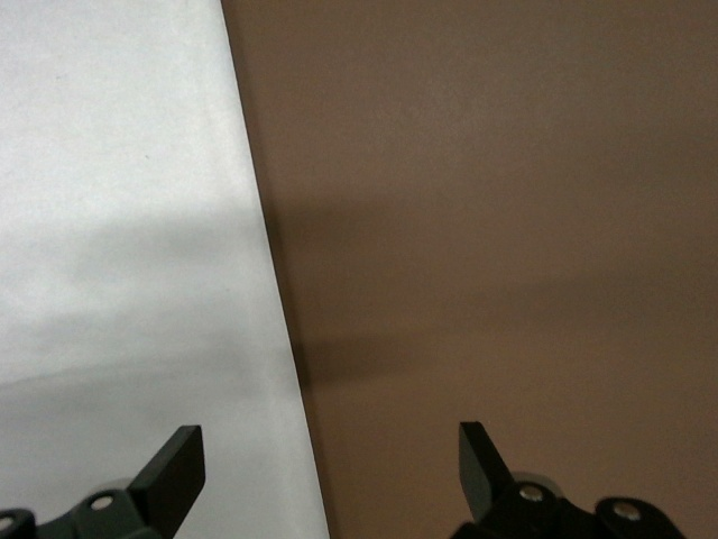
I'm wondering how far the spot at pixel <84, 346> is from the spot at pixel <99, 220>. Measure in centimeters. Around 8.7 centimetres.
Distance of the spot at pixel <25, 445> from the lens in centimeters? It's about 30.6 centimetres away.
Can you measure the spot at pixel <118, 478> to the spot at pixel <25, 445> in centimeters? They're about 6.8 centimetres apart.
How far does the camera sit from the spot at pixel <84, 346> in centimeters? About 28.9 centimetres from the camera.
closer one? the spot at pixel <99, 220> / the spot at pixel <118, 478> It looks like the spot at pixel <99, 220> is nearer.
